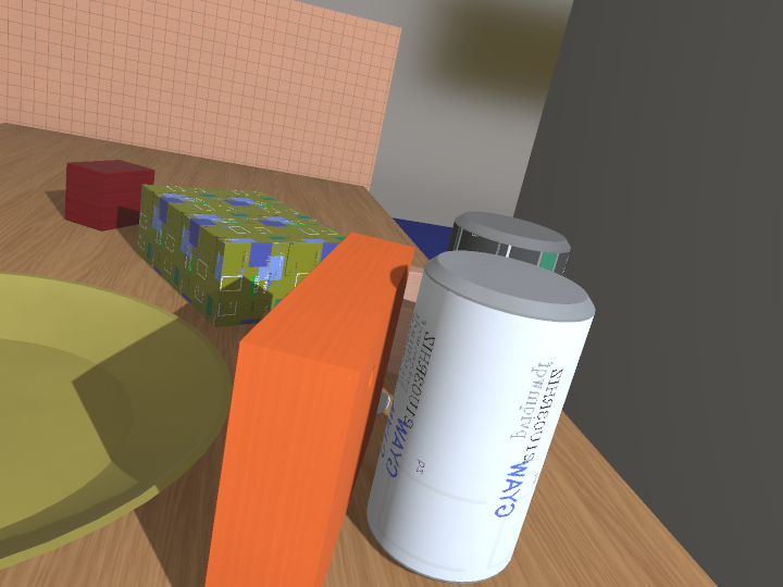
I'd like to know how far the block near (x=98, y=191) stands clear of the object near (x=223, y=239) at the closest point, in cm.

6.4

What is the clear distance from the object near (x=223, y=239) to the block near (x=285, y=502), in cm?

11.9

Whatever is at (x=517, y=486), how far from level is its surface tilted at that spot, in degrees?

90

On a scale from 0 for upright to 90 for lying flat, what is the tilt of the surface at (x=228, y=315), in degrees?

0

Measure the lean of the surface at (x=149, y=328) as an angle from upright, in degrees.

58

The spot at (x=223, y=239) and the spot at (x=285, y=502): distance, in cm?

26.1

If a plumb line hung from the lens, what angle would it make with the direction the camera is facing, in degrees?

72

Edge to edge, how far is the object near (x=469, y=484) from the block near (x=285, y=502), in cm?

0.8

